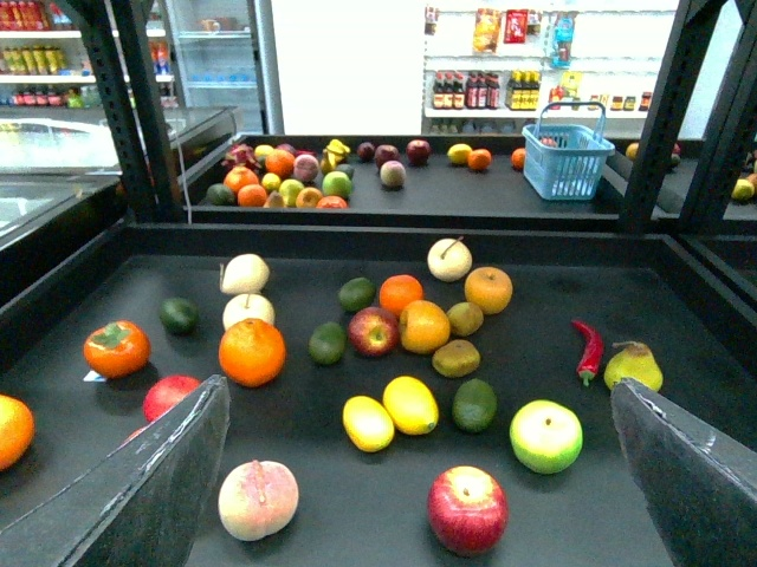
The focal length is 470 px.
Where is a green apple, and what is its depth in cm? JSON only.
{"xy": [544, 436], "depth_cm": 55.4}
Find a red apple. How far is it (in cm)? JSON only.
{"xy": [467, 509], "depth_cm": 47.0}
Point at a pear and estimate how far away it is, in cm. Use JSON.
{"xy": [635, 365], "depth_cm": 65.7}
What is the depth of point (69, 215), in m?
0.93
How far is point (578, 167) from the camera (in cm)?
130.0
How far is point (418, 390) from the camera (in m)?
0.63
